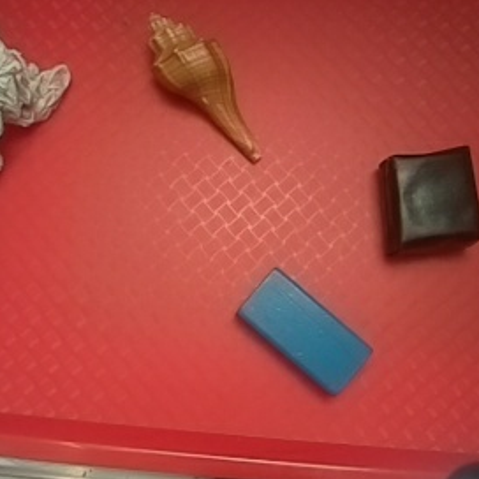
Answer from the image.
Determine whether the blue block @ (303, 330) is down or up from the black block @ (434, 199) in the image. down
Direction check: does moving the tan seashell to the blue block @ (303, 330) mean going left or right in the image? right
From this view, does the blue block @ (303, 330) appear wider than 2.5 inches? No.
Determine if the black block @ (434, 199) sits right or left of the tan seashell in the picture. right
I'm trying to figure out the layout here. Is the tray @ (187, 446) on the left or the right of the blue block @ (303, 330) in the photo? left
